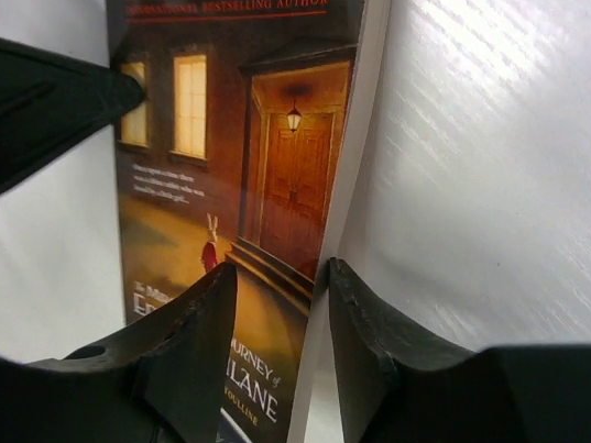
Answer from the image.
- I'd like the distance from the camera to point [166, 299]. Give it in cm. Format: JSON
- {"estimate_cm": 20.2}
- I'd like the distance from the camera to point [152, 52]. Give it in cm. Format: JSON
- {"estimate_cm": 17.3}
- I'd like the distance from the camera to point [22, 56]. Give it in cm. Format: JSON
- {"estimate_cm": 15.3}
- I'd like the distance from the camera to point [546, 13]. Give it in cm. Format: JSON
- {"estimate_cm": 11.7}
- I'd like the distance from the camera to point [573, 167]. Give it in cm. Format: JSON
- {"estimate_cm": 12.2}
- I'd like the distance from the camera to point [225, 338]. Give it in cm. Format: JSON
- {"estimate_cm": 12.5}
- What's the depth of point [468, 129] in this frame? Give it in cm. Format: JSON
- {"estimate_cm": 13.4}
